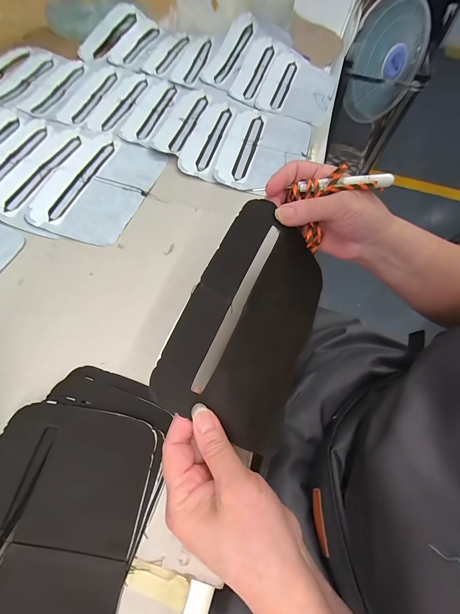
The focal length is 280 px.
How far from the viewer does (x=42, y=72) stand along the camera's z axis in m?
0.545

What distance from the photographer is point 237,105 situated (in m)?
0.506

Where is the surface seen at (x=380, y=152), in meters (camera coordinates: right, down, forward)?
(0.880, -0.902, 1.646)

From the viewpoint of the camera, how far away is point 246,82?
21.02 inches

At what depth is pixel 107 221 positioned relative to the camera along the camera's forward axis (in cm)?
37.5

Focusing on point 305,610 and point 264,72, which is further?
point 264,72

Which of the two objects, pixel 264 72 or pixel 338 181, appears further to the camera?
pixel 264 72

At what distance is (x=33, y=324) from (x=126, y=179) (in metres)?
0.236

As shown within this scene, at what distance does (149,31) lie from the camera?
64.3 cm

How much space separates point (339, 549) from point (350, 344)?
0.962 feet

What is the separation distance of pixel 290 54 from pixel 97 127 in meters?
0.434

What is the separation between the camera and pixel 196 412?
0.681 feet

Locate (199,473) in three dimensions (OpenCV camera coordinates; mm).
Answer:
(-21, 113, 191)

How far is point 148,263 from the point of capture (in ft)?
1.151

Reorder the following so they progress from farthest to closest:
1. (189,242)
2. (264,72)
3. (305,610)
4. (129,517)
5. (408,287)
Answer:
(264,72) > (189,242) > (408,287) > (129,517) > (305,610)

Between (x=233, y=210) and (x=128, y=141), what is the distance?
220 millimetres

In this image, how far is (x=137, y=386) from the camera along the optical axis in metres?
0.278

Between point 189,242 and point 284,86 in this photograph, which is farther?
point 284,86

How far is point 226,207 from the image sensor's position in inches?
15.17

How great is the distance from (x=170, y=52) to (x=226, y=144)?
1.106 ft

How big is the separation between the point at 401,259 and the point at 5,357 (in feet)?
1.358

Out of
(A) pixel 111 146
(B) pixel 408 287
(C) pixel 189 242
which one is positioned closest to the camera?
(B) pixel 408 287

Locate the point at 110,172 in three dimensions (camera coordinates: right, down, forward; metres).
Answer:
(-0.176, -0.197, 0.412)
